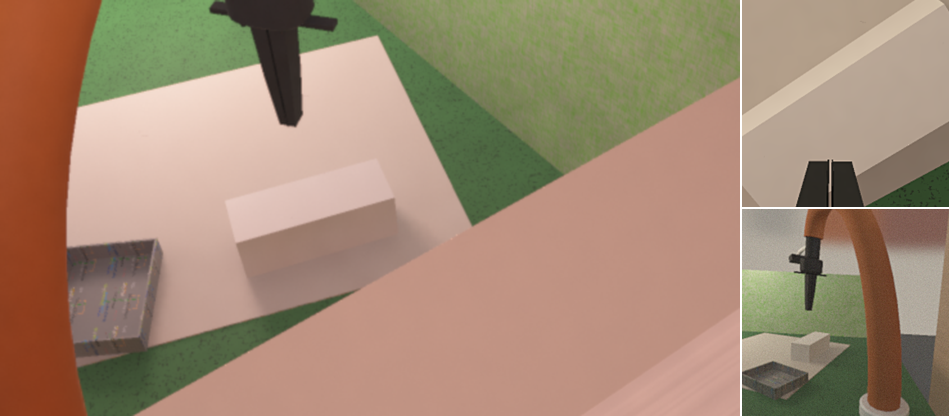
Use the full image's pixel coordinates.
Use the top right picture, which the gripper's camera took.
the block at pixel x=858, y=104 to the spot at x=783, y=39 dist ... 7.9 cm
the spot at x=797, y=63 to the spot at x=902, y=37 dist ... 9.1 cm
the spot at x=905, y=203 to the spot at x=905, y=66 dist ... 13.8 cm
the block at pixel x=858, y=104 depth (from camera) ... 26.2 cm
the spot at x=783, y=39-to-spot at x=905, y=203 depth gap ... 4.8 cm
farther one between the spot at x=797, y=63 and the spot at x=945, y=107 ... The spot at x=797, y=63
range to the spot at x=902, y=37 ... 24.7 cm
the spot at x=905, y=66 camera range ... 25.3 cm
